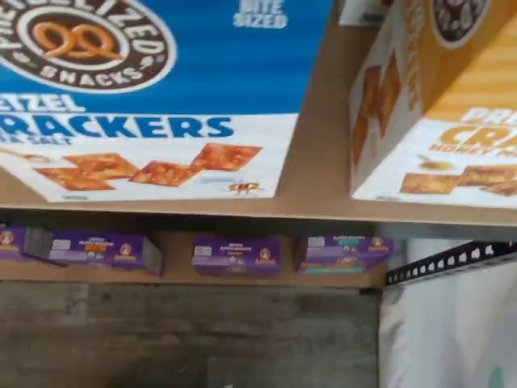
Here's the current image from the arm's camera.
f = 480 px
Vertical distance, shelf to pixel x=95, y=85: 15 cm
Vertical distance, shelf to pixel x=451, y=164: 8 cm
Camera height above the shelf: 31 cm
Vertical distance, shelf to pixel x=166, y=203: 0 cm
